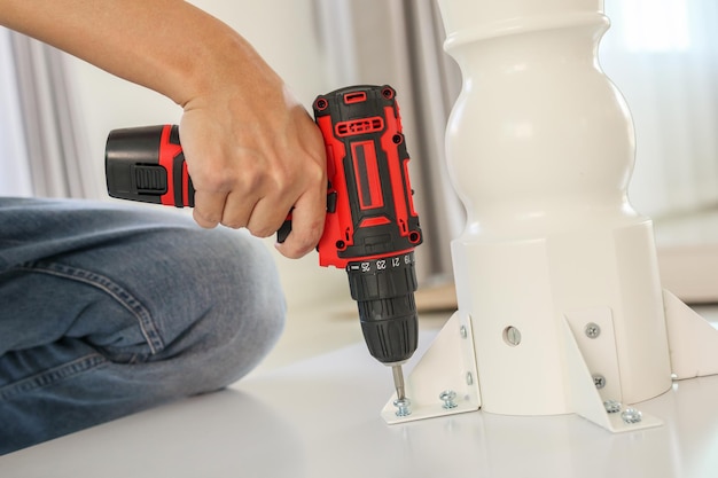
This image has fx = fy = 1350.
How much distance separates the camera from the metal bracket flange at (442,376), in inches? Use a full sentence.
The distance between the camera and the metal bracket flange at (442,376) comes out to 31 inches.
How far away does pixel (575,46) sit from the point where this was shot, in inches? Use a full sentence.
Looking through the camera, pixel (575,46) is about 30 inches away.
How far are pixel (715,386) and pixel (342,110) from each other, in inches? Use a full sentence.
The Euclidean distance from pixel (715,386) to pixel (342,110) measures 10 inches.
Guess how far pixel (715,386) is from the lens. [inches] Use a full sentence.
From the viewpoint of this photo, pixel (715,386) is 30 inches away.
Estimate the distance from the camera to pixel (342,110). [inches] Use a full sentence.
The camera depth at pixel (342,110) is 30 inches.
Depth reading at pixel (570,181), in inches? Use a full sentence.
Measured from the camera, pixel (570,181) is 29 inches away.
how far away is the metal bracket flange at (442,376) from pixel (575,46)
[inches] Use a full sentence.
As the crow flies, pixel (575,46) to the metal bracket flange at (442,376) is 8 inches.
